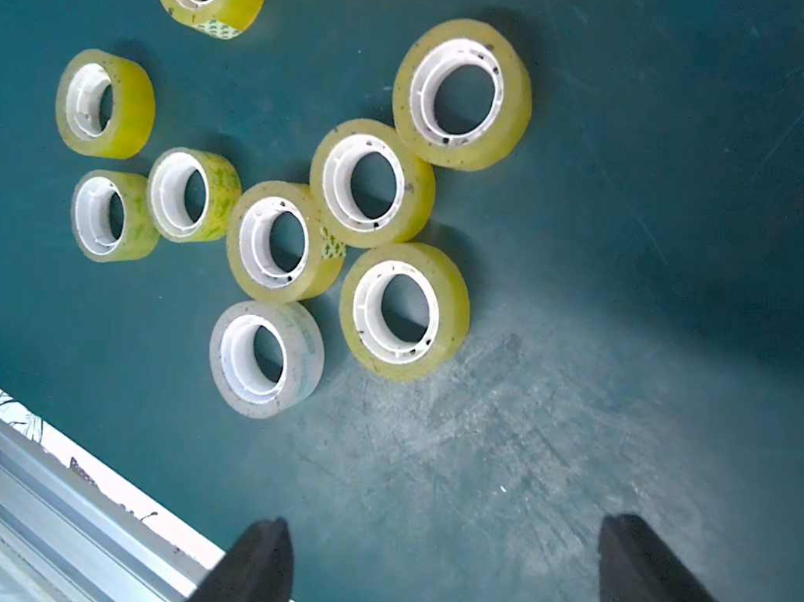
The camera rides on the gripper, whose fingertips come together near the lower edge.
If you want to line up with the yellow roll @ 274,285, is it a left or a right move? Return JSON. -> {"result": "left"}
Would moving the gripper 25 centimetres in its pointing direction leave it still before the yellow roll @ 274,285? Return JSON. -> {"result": false}
